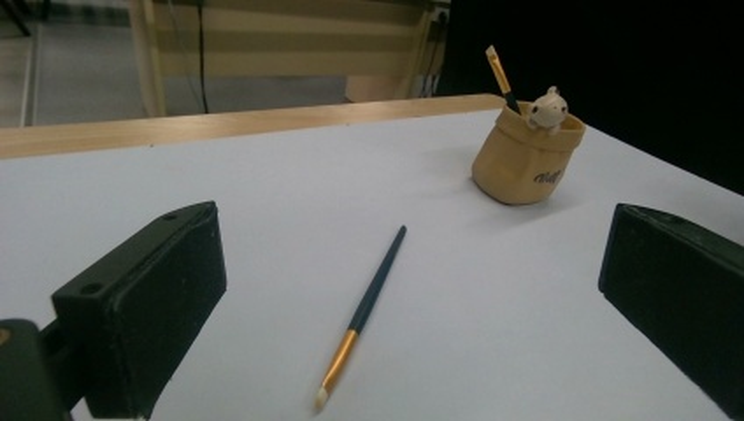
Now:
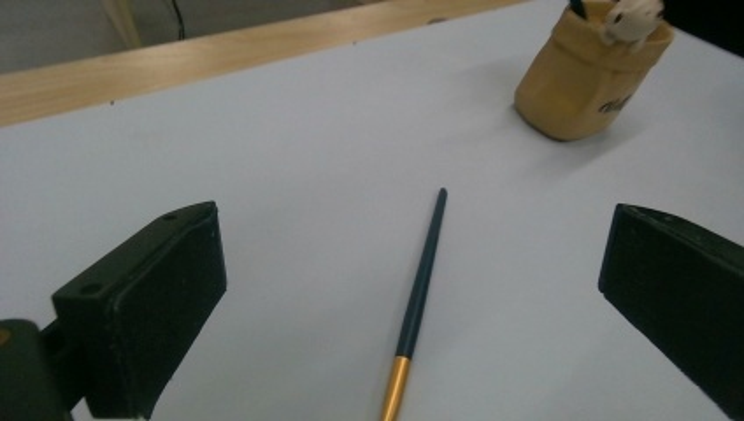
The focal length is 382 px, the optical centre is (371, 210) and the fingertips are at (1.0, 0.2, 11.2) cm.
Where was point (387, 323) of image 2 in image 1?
[344, 310]
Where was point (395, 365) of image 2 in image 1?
[345, 337]
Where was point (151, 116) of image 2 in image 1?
[180, 157]
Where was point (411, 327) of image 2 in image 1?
[363, 310]
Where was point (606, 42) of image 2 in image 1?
[531, 127]
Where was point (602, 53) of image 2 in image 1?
[530, 135]
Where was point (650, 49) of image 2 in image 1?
[567, 135]
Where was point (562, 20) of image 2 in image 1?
[502, 113]
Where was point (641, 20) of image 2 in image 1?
[551, 112]
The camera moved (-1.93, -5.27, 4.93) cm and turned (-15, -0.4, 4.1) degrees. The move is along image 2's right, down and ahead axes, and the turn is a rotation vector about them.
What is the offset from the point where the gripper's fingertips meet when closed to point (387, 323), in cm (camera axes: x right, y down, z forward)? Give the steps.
In image 1: (344, 310)
Lens distortion: small
Without the rotation = (344, 310) rotated by (15, 0.4, -4.1) degrees = (351, 209)
Shift in y = 209 − 323 = -114 px
Pixels from centre = 209 − 210 = -1 px
Depth = (focal length × move down − pixels from centre × move ahead) ÷ shift = (382 × (-5.27) − (-1) × 4.93) ÷ (-114) = (-2013.14 − (-4.93)) ÷ (-114) = -2008.21 ÷ (-114) = 17.6 cm
Right of the camera = (x − centre x) × depth ÷ focal length = (387 − 371) × 17.6 ÷ 382 = 0.7 cm
Down from the camera = (y − centre y) × depth ÷ focal length = (323 − 210) × 17.6 ÷ 382 = 5.2 cm
From the fingertips = (right, down, depth) − fingertips = (0.7, 5.2, 17.6) − (1.0, 0.2, 11.2) = (-0.3, 5.0, 6.4) cm
Between the fingers? no
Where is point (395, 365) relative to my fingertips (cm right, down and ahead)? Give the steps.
In image 1: (345, 337)
Lens distortion: small
Without the rotation = (345, 337) rotated by (15, 0.4, -4.1) degrees = (354, 234)
Shift in y = 234 − 365 = -131 px
Pixels from centre = 234 − 210 = 24 px
Depth = (focal length × move down − pixels from centre × move ahead) ÷ shift = (382 × (-5.27) − 24 × 4.93) ÷ (-131) = (-2013.14 − 118.32) ÷ (-131) = -2131.46 ÷ (-131) = 16.3 cm
Right of the camera = (x − centre x) × depth ÷ focal length = (395 − 371) × 16.3 ÷ 382 = 1.0 cm
Down from the camera = (y − centre y) × depth ÷ focal length = (365 − 210) × 16.3 ÷ 382 = 6.6 cm
From the fingertips = (right, down, depth) − fingertips = (1.0, 6.6, 16.3) − (1.0, 0.2, 11.2) = (0.0, 6.4, 5.1) cm
Between the fingers? no
